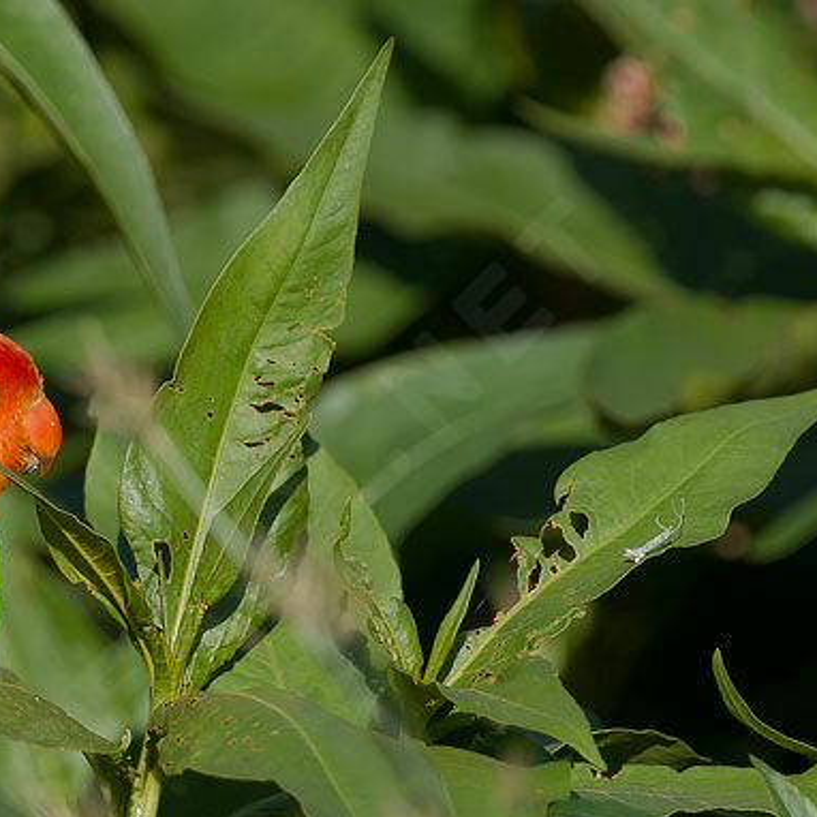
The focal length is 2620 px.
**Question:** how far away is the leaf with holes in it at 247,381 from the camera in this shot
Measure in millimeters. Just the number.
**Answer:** 373

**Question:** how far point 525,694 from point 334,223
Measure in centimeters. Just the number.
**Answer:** 7

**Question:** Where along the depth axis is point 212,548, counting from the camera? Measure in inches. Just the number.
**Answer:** 15

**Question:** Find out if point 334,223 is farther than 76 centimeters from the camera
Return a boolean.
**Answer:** false

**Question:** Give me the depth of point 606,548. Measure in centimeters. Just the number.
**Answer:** 37

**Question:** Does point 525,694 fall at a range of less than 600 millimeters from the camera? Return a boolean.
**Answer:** true

